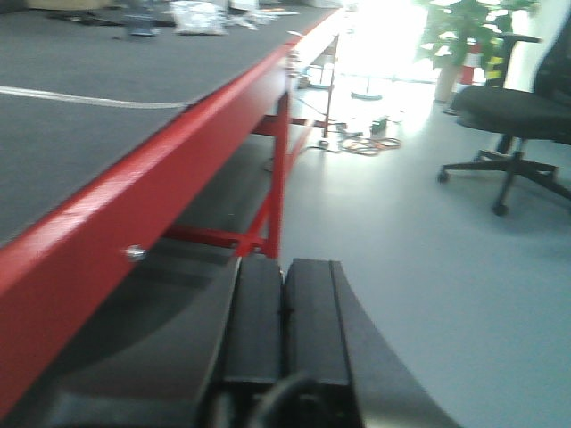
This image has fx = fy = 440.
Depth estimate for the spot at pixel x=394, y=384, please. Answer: ~7.4 centimeters
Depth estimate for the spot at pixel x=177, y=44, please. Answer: ~105.6 centimeters
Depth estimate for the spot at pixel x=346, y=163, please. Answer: ~245.1 centimeters
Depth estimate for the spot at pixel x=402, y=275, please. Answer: ~158.5 centimeters
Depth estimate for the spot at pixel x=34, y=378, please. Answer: ~31.3 centimeters
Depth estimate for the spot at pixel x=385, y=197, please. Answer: ~210.0 centimeters
